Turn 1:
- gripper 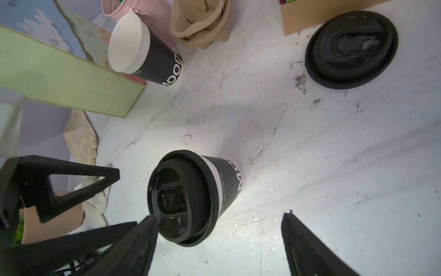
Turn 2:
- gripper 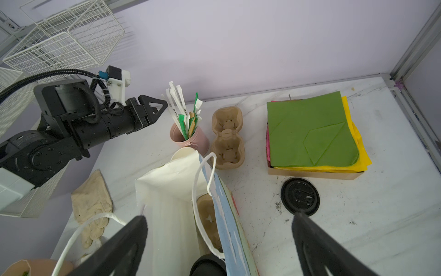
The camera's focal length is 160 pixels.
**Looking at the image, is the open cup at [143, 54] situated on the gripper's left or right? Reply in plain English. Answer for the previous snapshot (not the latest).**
For the open cup at [143, 54], it's left.

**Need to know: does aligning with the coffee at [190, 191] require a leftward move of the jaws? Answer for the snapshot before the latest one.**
yes

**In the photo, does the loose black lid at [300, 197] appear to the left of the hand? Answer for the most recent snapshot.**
no

